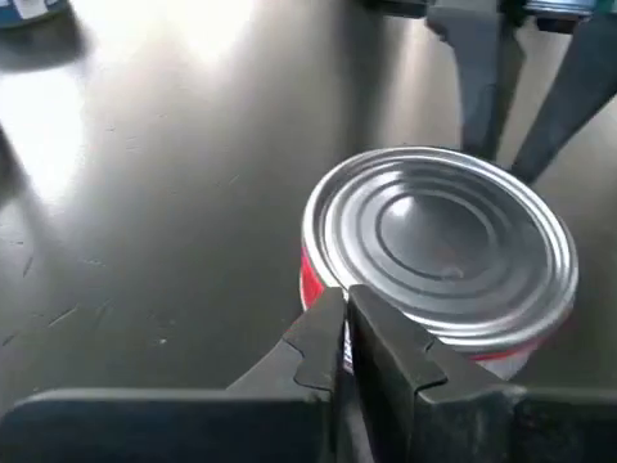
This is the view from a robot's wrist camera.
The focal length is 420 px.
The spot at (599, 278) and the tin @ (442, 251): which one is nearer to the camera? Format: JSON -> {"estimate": "tin @ (442, 251)"}
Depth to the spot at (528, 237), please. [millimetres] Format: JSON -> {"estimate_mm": 121}
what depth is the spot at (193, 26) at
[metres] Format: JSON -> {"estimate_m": 0.284}
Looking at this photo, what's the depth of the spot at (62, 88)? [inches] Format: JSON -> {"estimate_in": 9.0}
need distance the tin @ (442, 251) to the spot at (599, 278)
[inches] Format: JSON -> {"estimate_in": 3.1}
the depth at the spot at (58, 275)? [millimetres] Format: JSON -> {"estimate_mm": 148}
